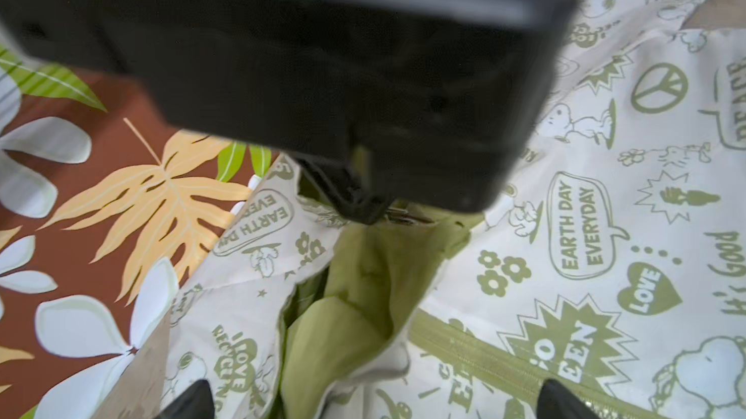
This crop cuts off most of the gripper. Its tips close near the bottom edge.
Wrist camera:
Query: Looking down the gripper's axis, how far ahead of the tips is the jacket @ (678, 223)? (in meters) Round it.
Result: 0.11 m
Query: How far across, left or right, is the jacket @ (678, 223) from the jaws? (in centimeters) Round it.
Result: right 17 cm
